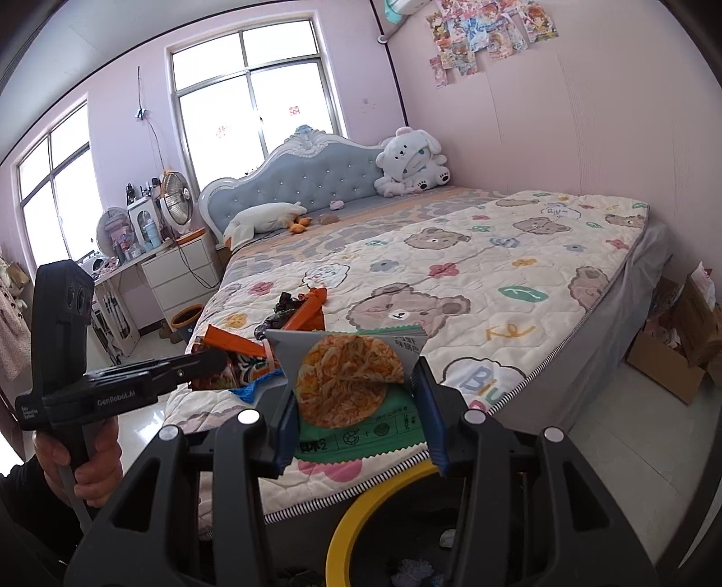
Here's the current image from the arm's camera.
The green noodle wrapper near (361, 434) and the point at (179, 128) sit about 2.80 meters from each other.
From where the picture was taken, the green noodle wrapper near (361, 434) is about 0.10 meters away.
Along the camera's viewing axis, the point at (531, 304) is 0.45 meters out.
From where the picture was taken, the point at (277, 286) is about 0.79 meters away.
